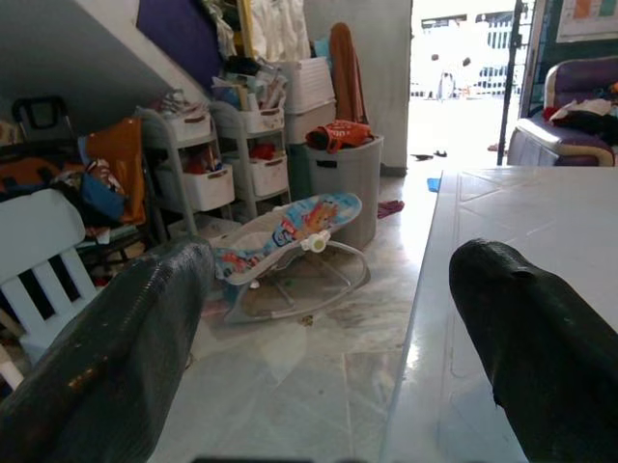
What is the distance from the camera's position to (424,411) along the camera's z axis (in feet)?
0.761

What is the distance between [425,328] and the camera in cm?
29.9

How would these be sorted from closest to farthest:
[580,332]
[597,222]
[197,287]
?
[580,332] → [197,287] → [597,222]

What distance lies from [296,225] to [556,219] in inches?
46.83

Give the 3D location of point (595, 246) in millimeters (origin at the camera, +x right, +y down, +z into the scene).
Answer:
(292, 16, 403)

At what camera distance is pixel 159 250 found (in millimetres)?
82

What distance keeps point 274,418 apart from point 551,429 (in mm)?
1084

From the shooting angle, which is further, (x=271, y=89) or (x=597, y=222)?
(x=271, y=89)

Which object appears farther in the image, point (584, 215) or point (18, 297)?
point (18, 297)

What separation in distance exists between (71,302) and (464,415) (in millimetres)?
1218

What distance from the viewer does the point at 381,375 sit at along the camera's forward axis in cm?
113.9

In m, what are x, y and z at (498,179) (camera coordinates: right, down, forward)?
(0.293, -0.081, 0.614)

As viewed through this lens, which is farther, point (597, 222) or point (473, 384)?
point (597, 222)

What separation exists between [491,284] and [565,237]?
41.8 centimetres

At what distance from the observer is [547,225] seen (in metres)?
0.457

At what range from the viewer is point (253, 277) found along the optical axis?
132.6cm

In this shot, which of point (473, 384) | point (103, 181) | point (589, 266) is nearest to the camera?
point (473, 384)

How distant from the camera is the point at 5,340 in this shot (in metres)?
1.050

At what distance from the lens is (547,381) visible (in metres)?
0.066

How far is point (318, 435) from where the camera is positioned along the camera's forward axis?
3.218 feet

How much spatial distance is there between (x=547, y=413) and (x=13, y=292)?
1238mm

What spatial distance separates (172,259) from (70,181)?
1.289 m

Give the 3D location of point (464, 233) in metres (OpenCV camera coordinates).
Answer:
(0.174, 0.003, 0.447)
